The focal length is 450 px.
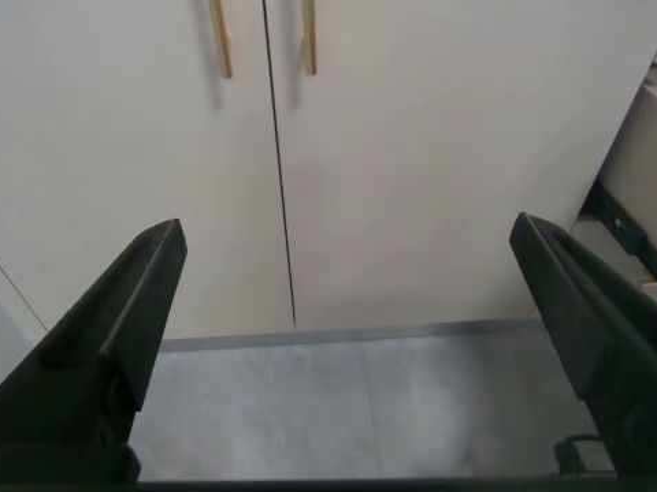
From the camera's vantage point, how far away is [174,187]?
515mm

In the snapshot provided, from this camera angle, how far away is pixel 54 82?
417mm

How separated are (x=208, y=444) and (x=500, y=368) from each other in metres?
0.519

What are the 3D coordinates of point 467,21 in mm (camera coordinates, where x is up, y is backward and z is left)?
(212, -420, -130)

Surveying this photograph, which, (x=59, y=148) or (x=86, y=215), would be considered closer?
(x=59, y=148)

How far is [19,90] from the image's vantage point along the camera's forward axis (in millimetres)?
419

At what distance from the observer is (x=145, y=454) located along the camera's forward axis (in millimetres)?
690

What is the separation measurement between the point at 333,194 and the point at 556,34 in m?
0.282

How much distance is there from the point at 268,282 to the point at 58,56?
370mm

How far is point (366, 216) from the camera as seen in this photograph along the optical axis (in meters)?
0.575

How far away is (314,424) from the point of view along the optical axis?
0.726 meters

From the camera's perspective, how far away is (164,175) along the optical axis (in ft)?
1.646

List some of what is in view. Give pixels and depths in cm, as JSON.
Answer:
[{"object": "cabinet doors", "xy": [278, 151], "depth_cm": 49.7}]

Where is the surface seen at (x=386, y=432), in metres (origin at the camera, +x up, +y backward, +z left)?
(-0.303, -0.716, -0.093)

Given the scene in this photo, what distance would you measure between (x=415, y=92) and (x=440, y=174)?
0.376ft

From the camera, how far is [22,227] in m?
0.528

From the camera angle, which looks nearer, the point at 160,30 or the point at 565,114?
the point at 160,30

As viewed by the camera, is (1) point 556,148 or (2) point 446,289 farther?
(2) point 446,289
